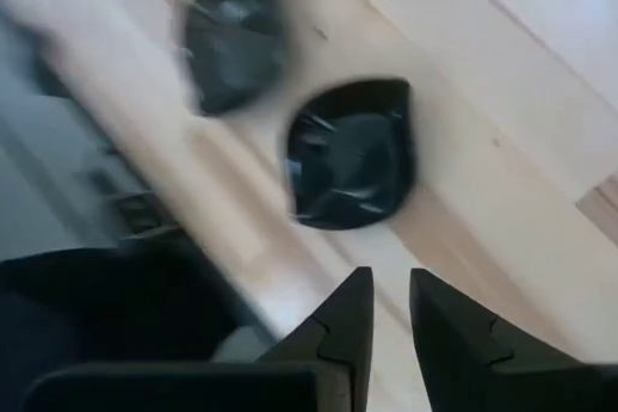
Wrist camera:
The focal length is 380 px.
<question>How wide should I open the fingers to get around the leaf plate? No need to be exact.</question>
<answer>~3 in</answer>
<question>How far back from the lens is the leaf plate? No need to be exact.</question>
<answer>~10 in</answer>
